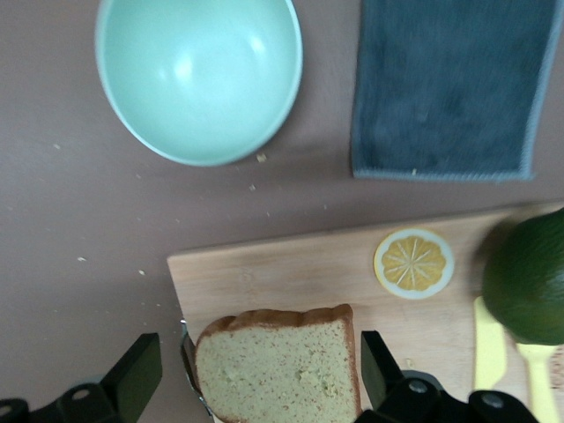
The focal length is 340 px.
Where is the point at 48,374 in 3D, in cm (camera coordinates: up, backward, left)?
(-18.2, -37.8, 26.3)

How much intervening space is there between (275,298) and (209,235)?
0.261ft

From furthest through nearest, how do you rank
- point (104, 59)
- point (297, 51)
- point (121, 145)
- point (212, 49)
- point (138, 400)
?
point (121, 145), point (212, 49), point (104, 59), point (297, 51), point (138, 400)

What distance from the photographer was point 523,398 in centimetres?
27.4

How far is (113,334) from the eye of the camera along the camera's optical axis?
0.348m

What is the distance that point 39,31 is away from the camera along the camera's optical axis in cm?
27.9

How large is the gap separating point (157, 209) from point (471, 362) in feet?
0.966

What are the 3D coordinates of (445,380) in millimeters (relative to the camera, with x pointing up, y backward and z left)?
(-141, -284, -136)

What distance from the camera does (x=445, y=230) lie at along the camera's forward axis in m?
0.253

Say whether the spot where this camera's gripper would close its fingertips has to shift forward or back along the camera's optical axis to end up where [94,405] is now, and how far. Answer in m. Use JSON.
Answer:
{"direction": "back", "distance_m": 0.067}

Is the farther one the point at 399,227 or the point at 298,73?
the point at 399,227

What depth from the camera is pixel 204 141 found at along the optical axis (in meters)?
0.246

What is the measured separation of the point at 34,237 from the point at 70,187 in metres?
0.072

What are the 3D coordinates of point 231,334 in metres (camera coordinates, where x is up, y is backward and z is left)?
(-0.103, -0.288, 0.044)

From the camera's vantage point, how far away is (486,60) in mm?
226

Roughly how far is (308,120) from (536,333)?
0.204 metres

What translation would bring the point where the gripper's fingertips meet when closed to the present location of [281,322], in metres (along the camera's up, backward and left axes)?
(-0.031, -0.117, -0.009)

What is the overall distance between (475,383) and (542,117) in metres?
0.212

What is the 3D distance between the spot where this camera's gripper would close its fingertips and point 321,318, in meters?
0.122

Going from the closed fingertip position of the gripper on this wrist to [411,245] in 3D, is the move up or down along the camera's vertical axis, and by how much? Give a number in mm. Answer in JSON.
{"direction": "up", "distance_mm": 35}

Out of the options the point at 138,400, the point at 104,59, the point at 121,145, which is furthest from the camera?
the point at 121,145

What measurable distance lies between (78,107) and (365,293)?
28.9cm

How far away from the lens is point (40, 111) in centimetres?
29.7

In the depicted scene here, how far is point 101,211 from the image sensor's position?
1.026 feet

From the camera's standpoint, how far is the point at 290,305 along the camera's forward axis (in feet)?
0.958

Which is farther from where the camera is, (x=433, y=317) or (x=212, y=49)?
(x=433, y=317)
